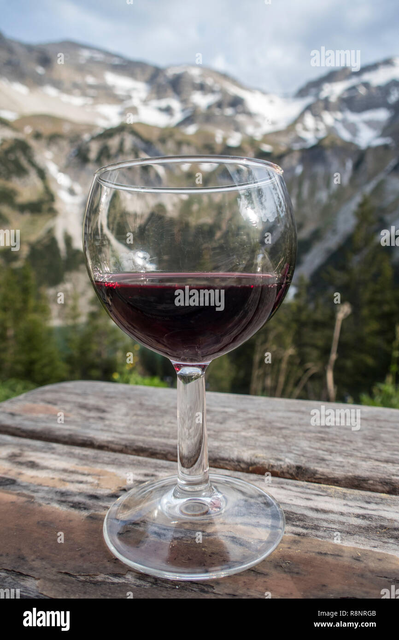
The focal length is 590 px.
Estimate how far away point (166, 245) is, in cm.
20.6
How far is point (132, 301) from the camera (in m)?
0.217
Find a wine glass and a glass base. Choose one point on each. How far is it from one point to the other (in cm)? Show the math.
Wine glass: at (192, 315), depth ≈ 20.9 cm
Glass base: at (193, 528), depth ≈ 21.4 cm
Offset in the image plane ≈ 7.7 cm
Depth offset = 21.4 − 20.9 = 0.5 cm
Distance = √(offset in the image plane² + depth offset²) = √(7.7² + 0.5²) = 7.7 cm
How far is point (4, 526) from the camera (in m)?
0.212
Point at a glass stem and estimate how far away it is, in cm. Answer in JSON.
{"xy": [192, 431], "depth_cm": 22.5}
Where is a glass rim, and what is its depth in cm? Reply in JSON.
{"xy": [189, 160], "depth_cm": 20.1}
